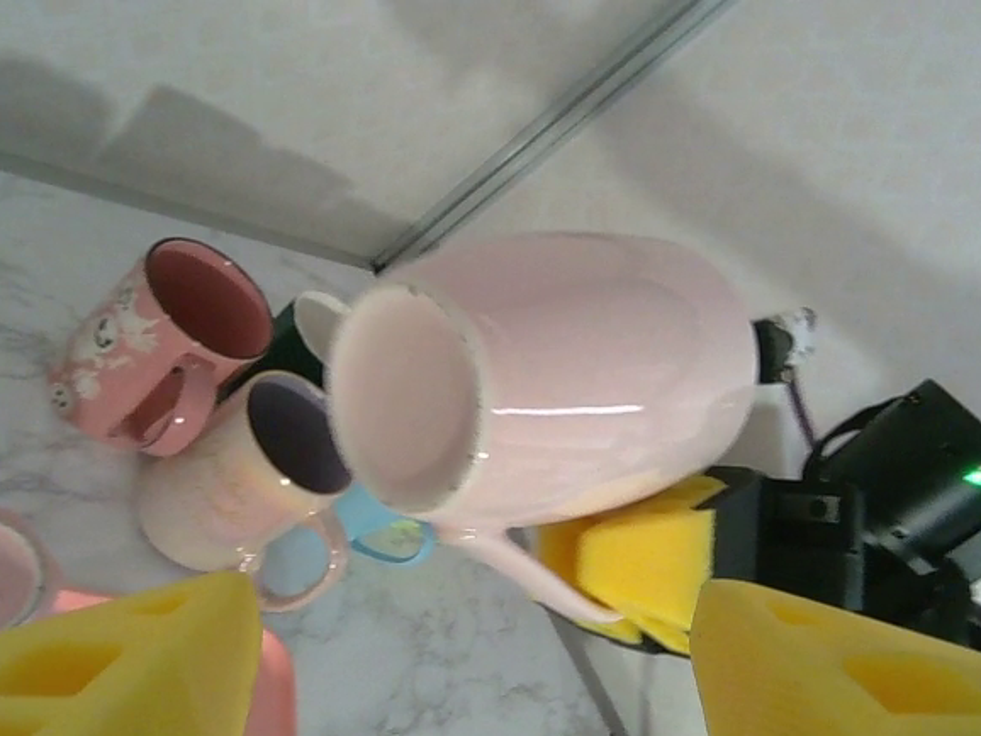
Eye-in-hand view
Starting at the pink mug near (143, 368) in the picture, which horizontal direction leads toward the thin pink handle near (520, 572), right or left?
right
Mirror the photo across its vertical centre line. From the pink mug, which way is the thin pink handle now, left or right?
left
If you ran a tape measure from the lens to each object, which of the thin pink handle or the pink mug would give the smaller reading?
the thin pink handle
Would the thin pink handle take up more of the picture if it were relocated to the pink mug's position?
no
